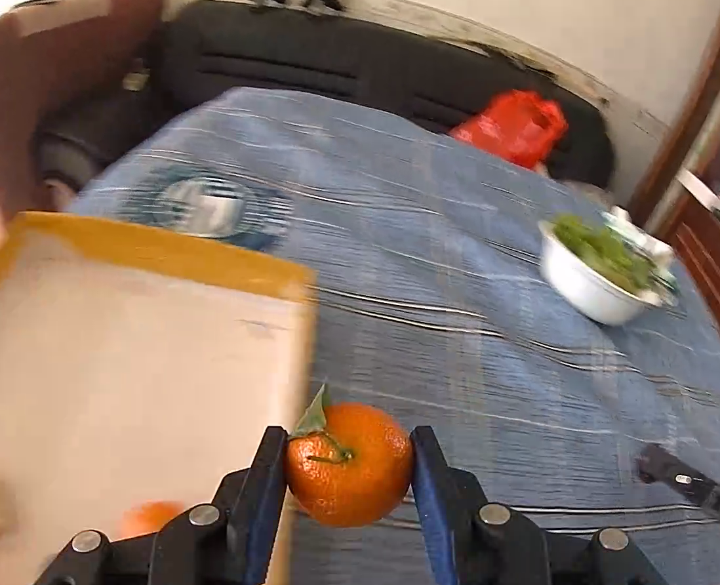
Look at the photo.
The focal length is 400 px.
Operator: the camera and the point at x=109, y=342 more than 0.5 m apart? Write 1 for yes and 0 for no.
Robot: 0
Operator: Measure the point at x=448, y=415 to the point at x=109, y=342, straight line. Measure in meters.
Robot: It's about 0.230 m.
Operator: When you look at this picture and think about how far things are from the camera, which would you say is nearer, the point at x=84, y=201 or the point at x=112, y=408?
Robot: the point at x=112, y=408
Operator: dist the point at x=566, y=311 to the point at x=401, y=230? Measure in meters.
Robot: 0.181 m or so.
